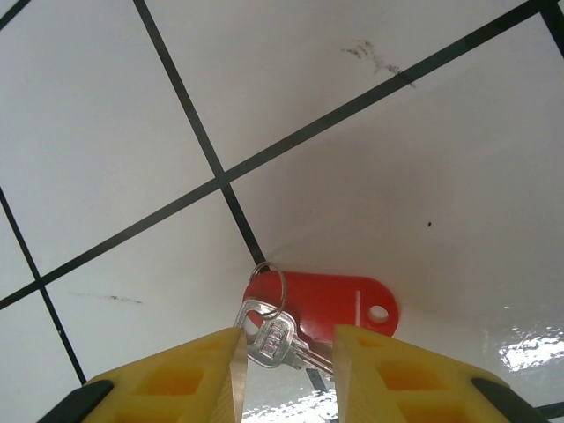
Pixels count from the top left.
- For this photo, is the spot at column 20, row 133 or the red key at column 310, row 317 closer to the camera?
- The red key at column 310, row 317
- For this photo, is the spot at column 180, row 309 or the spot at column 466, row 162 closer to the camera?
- The spot at column 466, row 162
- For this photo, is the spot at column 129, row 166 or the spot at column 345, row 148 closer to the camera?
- The spot at column 345, row 148
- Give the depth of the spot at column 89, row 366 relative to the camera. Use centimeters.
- Roughly 15 cm
